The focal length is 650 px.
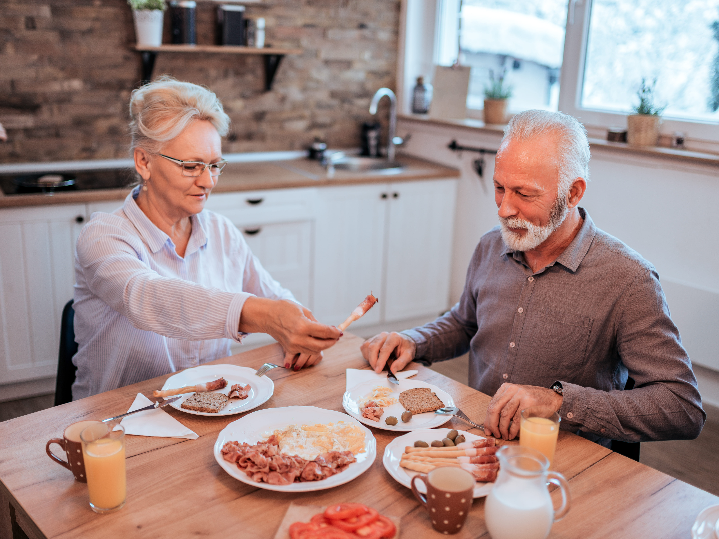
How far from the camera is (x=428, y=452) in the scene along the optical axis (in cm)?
122

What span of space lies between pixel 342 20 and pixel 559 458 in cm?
343

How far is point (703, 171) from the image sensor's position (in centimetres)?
275

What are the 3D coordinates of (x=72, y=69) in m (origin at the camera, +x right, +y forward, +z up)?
(-1.46, 3.31, 1.02)

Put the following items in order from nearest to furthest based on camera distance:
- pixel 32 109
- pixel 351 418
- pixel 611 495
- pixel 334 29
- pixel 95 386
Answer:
pixel 611 495 < pixel 351 418 < pixel 95 386 < pixel 32 109 < pixel 334 29

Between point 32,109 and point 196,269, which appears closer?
point 196,269

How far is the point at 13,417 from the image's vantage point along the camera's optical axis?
2.58 m

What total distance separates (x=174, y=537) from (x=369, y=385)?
24.7 inches

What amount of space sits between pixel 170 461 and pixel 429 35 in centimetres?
372

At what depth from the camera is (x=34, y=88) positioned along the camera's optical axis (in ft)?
10.7

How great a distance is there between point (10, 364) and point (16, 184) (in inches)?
31.6

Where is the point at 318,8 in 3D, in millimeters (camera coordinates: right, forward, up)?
(-247, 3966, 1583)

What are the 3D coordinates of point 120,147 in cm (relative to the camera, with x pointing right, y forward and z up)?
(-129, 353, 66)

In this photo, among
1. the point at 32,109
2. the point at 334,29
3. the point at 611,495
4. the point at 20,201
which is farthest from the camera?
the point at 334,29

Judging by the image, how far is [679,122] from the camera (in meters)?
2.95

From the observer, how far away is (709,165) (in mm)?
2717

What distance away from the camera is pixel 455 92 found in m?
4.00

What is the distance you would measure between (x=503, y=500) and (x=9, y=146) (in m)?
3.15

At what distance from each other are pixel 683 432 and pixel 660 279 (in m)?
1.62

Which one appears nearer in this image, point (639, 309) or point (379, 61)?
point (639, 309)

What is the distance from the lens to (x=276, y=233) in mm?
3380

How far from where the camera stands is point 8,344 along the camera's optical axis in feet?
9.47

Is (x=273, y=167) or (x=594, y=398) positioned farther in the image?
(x=273, y=167)
